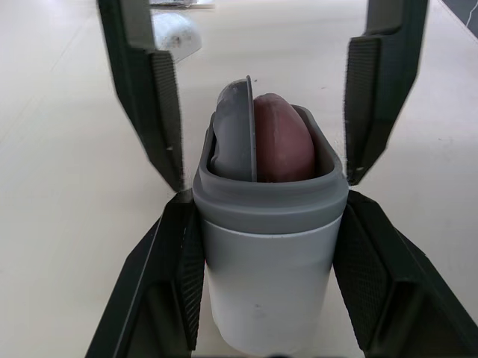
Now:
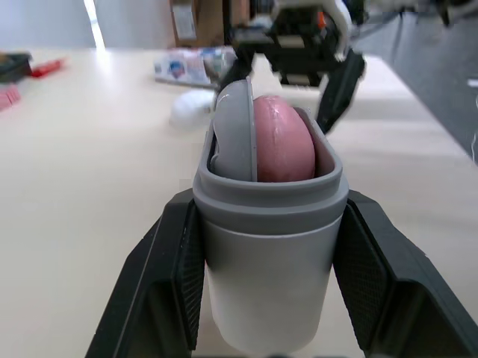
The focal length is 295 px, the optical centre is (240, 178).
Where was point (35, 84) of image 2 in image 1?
out of view
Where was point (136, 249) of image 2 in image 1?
on the gripper
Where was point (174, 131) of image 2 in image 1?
hidden
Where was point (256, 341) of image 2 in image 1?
moved
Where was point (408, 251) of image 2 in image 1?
on the gripper
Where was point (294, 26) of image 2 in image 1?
out of view
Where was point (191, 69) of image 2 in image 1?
out of view
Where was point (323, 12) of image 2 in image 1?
out of view
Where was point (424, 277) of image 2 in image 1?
on the gripper
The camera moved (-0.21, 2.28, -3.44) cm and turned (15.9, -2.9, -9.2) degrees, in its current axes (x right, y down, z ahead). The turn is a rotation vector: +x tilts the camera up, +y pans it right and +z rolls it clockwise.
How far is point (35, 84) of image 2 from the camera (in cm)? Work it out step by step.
Same point in image 1: out of view, so can't triangulate
Depth ≈ 44.4 cm
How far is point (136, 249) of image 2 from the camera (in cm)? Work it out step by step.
Same point in image 1: it moves with the camera, so can't triangulate
Depth ≈ 6.6 cm
